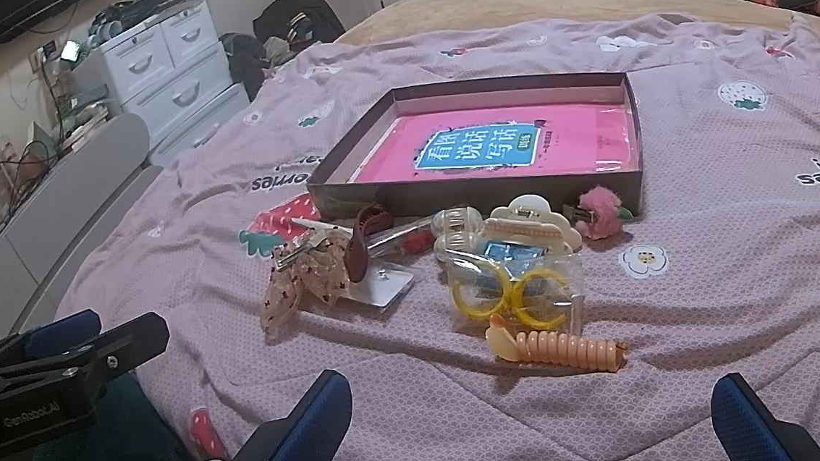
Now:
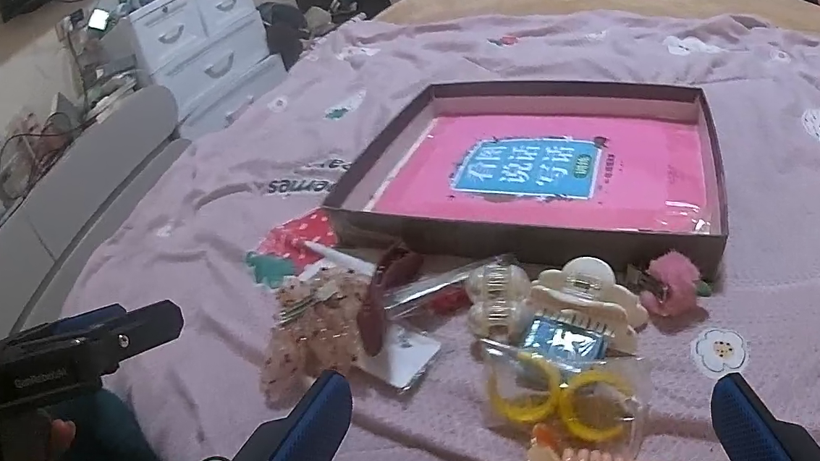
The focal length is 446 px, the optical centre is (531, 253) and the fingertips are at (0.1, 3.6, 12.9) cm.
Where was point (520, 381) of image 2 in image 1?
[479, 294]
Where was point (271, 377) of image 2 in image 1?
[270, 314]
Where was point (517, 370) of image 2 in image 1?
[475, 275]
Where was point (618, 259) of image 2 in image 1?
[555, 200]
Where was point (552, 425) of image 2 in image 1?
[506, 314]
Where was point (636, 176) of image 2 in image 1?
[570, 145]
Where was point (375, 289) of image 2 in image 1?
[357, 234]
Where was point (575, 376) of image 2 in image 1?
[522, 272]
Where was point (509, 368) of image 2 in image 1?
[469, 275]
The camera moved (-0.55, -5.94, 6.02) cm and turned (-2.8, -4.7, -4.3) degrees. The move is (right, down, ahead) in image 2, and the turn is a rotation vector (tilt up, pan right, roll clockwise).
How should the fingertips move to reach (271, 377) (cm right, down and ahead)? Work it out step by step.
Match in image 1: (270, 314)
Lens distortion: too large to triangulate
Estimated depth: about 23.2 cm
Right of the camera: about -16.0 cm
Down from the camera: about 7.6 cm
Offset = (right, down, depth) - fingertips = (-16.0, 7.6, 23.2) - (0.1, 3.6, 12.9) = (-16.1, 4.0, 10.3) cm
Would the fingertips close on that exact spot? no
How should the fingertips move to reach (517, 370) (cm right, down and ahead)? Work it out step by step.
Match in image 1: (475, 275)
Lens distortion: small
Without the rotation = (475, 275) rotated by (2.8, 4.7, 4.3) degrees = (511, 250)
Parallax in y = 250 - 370 = -120 px
Pixels from centre = 250 - 253 = -3 px
Depth = (focal length * move down - pixels from centre * move ahead) / parallax = (446 * (-5.94) - (-3) * 6.02) / (-120) = (-2649.24 - (-18.06)) / (-120) = -2631.18 / (-120) = 21.9 cm
Right of the camera: about -0.7 cm
Down from the camera: about 5.9 cm
Offset = (right, down, depth) - fingertips = (-0.7, 5.9, 21.9) - (0.1, 3.6, 12.9) = (-0.8, 2.3, 9.0) cm
Would the fingertips close on that exact spot? no
